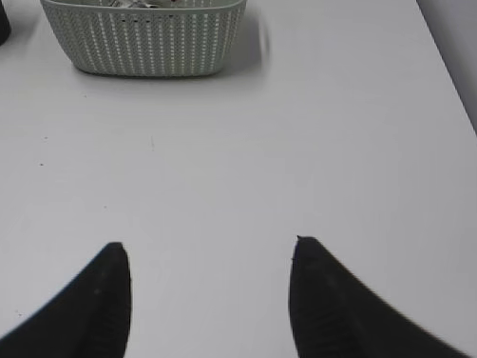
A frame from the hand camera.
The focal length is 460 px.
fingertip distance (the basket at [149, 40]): 375 mm.
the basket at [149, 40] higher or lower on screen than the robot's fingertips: Higher.
